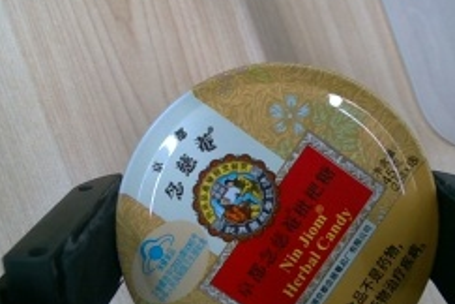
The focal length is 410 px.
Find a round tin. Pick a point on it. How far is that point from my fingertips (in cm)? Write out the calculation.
Where the fingertips would meet: at (270, 198), depth ≈ 11.2 cm
Round tin: at (279, 209), depth ≈ 8.1 cm
Ahead = object depth - fingertip depth = 8.1 - 11.2 = -3.1 cm
Right of the fingertips ≈ -0.1 cm
Down from the fingertips ≈ 0.0 cm
Total distance = sqrt(ahead^2 + right^2 + down^2) = sqrt((-3.1)^2 + (-0.1)^2 + 0.0^2) = 3.1 cm
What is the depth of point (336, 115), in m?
0.080
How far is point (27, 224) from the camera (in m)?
0.147
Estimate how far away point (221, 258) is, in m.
0.082
